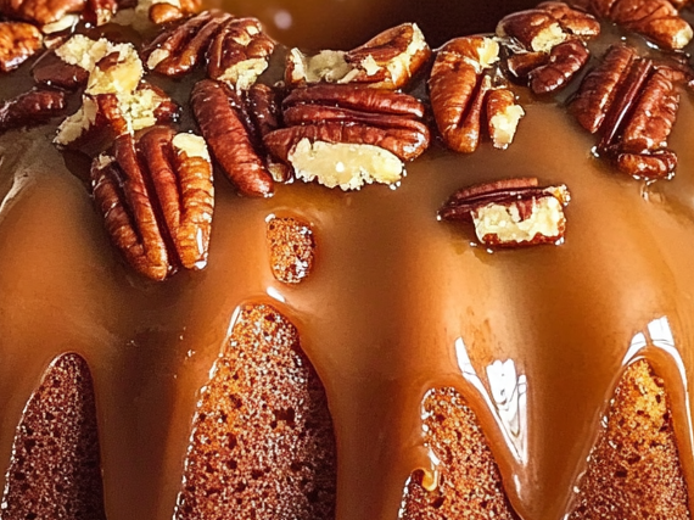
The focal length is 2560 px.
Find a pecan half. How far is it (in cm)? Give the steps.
Pixel: (157, 199)
Edges: (145, 132), (168, 275)
Size in pixels = √((168 − 145)² + (275 − 132)²) = 145 px
Physical size ≈ 2.8 cm
Depth = focal length × physical size / size in pixels = 2560 × 2.8 / 145 = 49.4 cm
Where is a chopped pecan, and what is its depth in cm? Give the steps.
Pixel: (359, 113)
Edges: (283, 98), (427, 128)
Size in pixels = √((427 − 283)² + (128 − 98)²) = 147 px
Physical size ≈ 2.9 cm
Depth = focal length × physical size / size in pixels = 2560 × 2.9 / 147 = 50.5 cm
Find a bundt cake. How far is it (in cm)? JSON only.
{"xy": [391, 269], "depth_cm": 48.9}
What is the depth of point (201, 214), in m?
0.491
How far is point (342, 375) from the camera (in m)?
0.490
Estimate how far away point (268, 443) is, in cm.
50.2
